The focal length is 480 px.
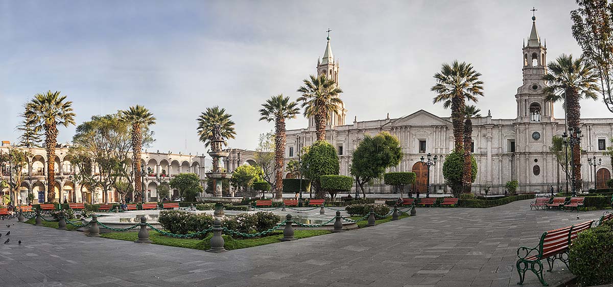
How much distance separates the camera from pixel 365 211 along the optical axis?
23.5 meters

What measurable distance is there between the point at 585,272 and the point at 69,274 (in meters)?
9.43

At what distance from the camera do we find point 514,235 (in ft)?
48.7

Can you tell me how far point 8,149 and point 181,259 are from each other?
47696mm

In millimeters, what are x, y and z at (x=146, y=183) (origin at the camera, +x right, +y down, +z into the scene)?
(-21814, 5462, 65062)

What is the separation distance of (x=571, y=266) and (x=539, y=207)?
77.7 feet

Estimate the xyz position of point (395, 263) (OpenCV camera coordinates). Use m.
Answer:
(2.02, 2.73, 10.87)

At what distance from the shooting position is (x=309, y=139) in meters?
70.4

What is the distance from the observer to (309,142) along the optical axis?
230 ft

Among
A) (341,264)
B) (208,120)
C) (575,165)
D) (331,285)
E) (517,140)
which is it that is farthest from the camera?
(517,140)

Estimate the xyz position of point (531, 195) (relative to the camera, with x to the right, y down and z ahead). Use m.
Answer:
(21.94, 5.07, 46.69)

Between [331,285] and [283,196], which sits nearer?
[331,285]

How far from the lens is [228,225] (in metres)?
15.4

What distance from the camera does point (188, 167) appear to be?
254 ft

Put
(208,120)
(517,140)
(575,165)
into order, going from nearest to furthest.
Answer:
1. (575,165)
2. (208,120)
3. (517,140)

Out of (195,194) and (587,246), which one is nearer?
(587,246)

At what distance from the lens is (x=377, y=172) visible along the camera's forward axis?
4391 cm

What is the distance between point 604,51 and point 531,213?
40.1 ft

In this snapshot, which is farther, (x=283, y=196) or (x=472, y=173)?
(x=283, y=196)

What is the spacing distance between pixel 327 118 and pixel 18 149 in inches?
1184

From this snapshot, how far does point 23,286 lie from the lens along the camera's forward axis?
8.63 metres

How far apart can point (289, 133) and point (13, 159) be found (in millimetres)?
38364

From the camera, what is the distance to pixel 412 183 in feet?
153
